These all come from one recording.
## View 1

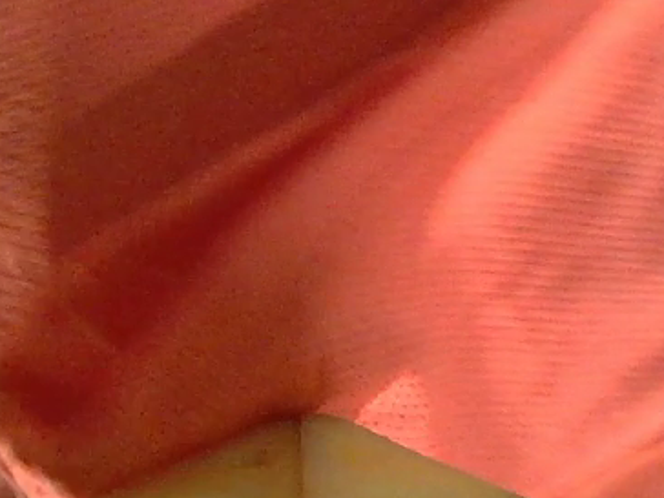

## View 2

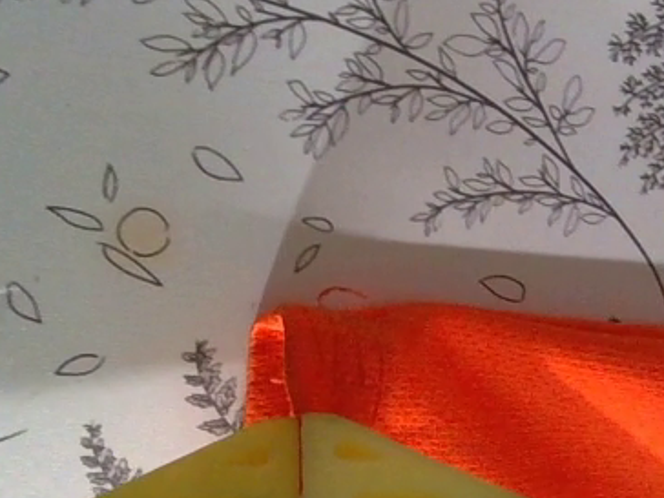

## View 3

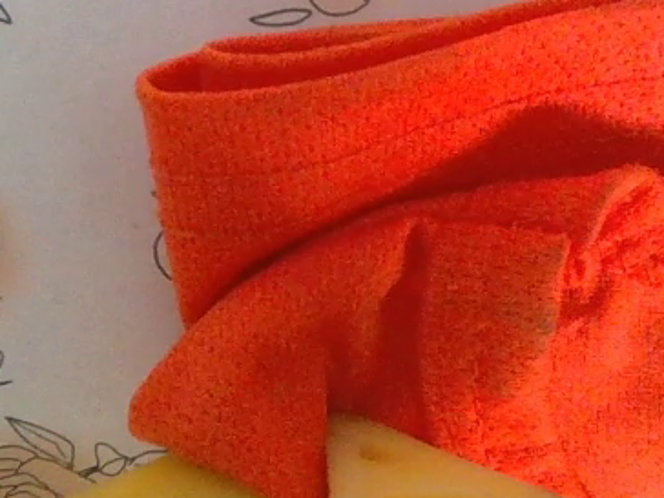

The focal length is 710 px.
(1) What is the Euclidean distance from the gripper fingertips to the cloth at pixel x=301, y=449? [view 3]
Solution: That's about 2.3 centimetres.
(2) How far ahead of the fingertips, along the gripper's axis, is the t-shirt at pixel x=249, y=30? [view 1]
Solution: 0.8 centimetres in the pointing direction.
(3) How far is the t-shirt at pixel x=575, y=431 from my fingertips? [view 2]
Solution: The t-shirt at pixel x=575, y=431 is 5.3 centimetres away.
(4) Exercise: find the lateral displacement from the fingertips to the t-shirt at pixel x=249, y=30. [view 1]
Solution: Best guess: 0.6 centimetres to the left.
